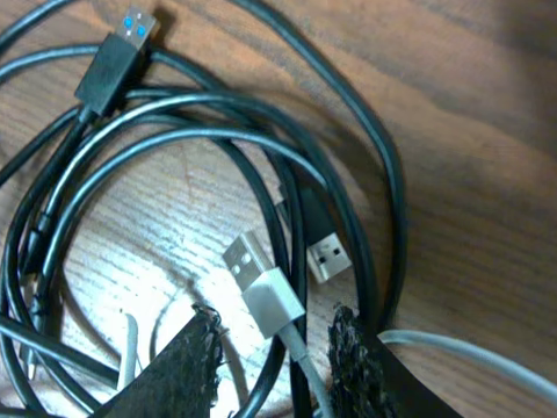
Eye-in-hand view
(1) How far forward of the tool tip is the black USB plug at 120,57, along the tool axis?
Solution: About 7.3 cm along the axis.
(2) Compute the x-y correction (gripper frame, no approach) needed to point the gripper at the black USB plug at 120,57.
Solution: It's 5.3 cm to the left and 6.4 cm up in the gripper's frame.
